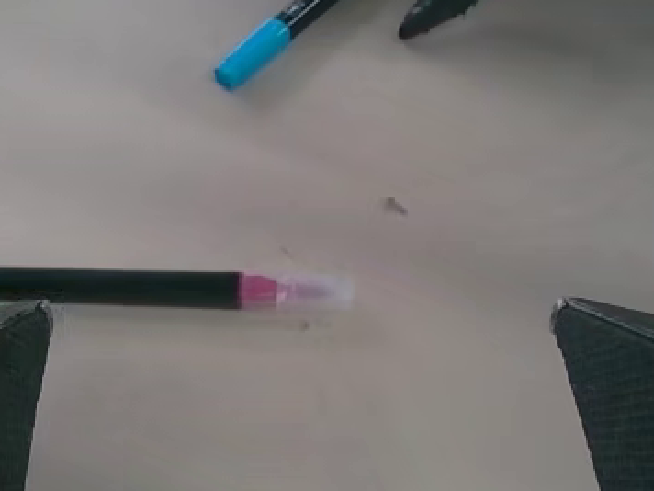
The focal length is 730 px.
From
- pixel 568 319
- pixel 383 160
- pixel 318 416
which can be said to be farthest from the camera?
pixel 383 160

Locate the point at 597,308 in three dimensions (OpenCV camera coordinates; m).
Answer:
(0.036, 0.009, 0.101)

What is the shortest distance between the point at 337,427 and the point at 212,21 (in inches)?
6.36

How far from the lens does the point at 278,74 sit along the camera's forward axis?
259mm

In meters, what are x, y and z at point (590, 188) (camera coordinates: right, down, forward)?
(0.081, -0.017, 0.238)

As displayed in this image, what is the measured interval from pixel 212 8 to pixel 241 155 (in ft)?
0.238

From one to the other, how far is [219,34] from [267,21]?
1.8 cm

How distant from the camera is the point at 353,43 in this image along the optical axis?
269mm

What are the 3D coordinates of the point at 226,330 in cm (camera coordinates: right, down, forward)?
(-2.9, 2.4, 20.3)

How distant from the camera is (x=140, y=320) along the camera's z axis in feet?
0.665

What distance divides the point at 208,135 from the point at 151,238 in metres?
0.044

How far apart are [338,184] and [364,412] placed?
76mm

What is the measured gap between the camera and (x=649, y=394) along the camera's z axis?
0.083 meters

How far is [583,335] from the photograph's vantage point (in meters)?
0.100

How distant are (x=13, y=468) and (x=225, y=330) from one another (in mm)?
123

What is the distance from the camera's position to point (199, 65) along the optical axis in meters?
0.260

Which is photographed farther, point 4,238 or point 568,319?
point 4,238

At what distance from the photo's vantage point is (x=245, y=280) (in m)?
0.207

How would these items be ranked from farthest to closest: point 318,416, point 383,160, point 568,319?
1. point 383,160
2. point 318,416
3. point 568,319

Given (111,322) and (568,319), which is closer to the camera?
(568,319)

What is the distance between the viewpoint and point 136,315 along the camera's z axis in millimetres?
204

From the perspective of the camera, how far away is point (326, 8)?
0.900ft
